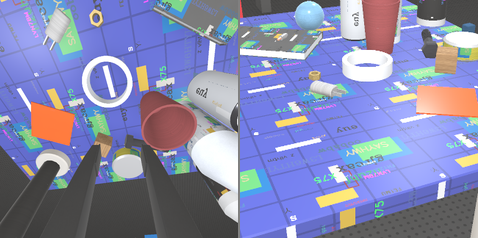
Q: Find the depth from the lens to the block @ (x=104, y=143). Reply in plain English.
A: Its depth is about 28 cm.
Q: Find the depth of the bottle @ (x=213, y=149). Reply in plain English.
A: Its depth is about 14 cm.
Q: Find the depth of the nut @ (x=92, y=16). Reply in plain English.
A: Its depth is about 19 cm.
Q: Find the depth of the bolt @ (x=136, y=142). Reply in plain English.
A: Its depth is about 29 cm.
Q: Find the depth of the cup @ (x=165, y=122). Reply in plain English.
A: Its depth is about 23 cm.
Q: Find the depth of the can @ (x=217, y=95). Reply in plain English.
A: Its depth is about 17 cm.
